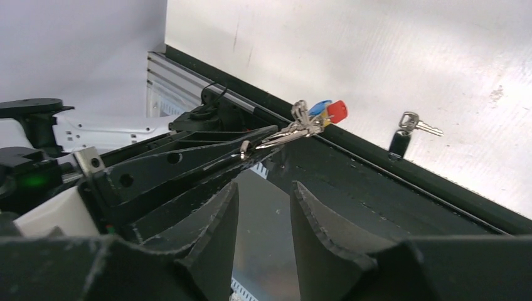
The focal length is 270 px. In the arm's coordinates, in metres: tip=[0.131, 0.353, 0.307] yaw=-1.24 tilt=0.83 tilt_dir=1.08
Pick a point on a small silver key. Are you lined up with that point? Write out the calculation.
Small silver key: at (411, 123)
Spot straight below the gripper: (392, 113)
Error right in the image ≈ 0.025 m
Error up in the image ≈ -0.011 m
Image right, in the arm's axes = (cos(yaw), sin(yaw)) = (cos(-1.24), sin(-1.24)) = (0.325, -0.946)
Image up, in the arm's axes = (-sin(yaw), cos(yaw)) = (0.946, 0.325)
Move = error right * image right + error up * image up = 0.025 * (0.325, -0.946) + (-0.011) * (0.946, 0.325) = (-0.002, -0.027) m
Goal = tip + move = (0.131, 0.353) + (-0.002, -0.027) = (0.129, 0.326) m
Length of the move = sqrt((-0.002)^2 + (-0.027)^2) = 0.027 m
Lined up (within 0.02 m)? 0.027 >= 0.02, so no
